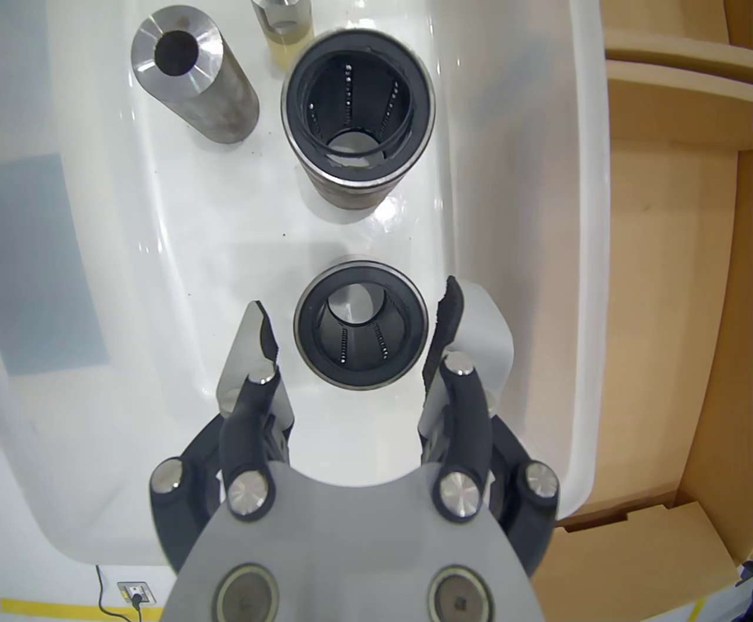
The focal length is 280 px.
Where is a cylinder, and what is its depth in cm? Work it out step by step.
Position in the image: (184, 63)
Opposite edges: (157, 100), (233, 56)
Span in the image = sqrt((233 - 157)**2 + (100 - 56)**2) = 88 px
Actual span ~ 3.5 cm
Depth = focal length * actual span / span in the image = 280 * 3.5 / 88 = 11.1 cm
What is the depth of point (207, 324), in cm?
17.5
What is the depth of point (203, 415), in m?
0.19
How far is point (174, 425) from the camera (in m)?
0.19
